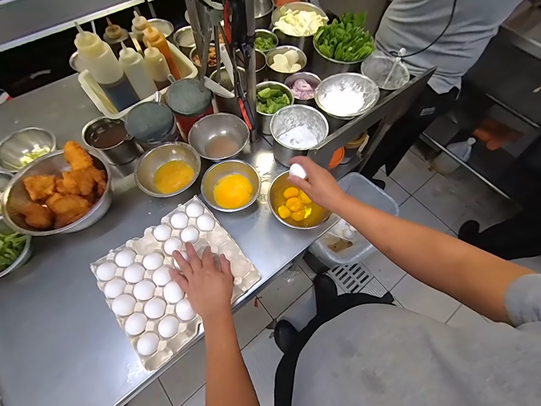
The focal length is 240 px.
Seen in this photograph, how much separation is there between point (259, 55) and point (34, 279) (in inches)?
36.15

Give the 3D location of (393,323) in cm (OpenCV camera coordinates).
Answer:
(16.9, 16.6, 33.2)

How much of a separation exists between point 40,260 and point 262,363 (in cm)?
107.5

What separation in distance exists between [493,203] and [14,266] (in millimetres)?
2326

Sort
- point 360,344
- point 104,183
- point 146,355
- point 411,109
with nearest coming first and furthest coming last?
point 360,344
point 146,355
point 104,183
point 411,109

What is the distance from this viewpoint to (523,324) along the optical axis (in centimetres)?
25.8

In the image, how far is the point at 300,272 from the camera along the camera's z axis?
1.450 metres

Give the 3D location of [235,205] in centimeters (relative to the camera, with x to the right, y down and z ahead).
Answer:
(-9.6, 0.6, 65.9)

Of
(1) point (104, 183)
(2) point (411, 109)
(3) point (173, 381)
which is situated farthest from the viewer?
(3) point (173, 381)

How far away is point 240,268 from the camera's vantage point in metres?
0.603

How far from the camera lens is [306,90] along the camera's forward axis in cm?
77.6

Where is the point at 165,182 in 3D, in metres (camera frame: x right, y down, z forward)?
(-0.302, -0.057, 0.693)

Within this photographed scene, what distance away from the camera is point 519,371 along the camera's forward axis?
190 millimetres

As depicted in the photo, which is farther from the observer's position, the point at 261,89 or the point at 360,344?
the point at 261,89

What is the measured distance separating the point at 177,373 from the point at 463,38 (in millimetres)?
1860

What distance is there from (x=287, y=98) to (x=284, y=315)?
113.7 centimetres

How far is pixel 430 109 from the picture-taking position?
0.921m

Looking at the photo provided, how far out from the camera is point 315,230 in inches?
26.92

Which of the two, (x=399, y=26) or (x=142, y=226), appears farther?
(x=399, y=26)

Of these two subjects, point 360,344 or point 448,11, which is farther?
point 448,11

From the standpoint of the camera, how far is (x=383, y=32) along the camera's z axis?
0.902 metres

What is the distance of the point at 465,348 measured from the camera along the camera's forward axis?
23.3 cm

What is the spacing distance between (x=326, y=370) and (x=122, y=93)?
2.813ft
